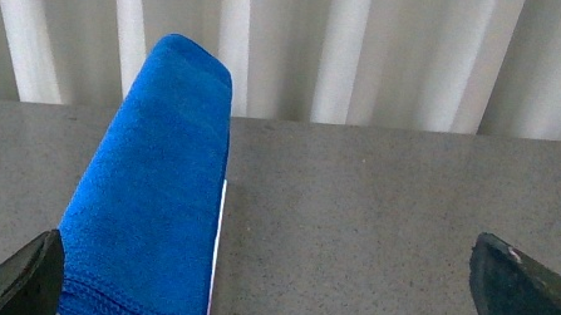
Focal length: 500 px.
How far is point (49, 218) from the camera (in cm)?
52.7
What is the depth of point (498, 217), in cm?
55.7
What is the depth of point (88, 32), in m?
0.719
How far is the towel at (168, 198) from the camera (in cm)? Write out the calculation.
True size: about 10.6 cm
Edges: (77, 187), (223, 206)
Apparent size = sqrt((223 - 77)^2 + (206 - 187)^2) = 147 px
Depth = focal length * true size / apparent size = 500 * 10.6 / 147 = 36.1 cm
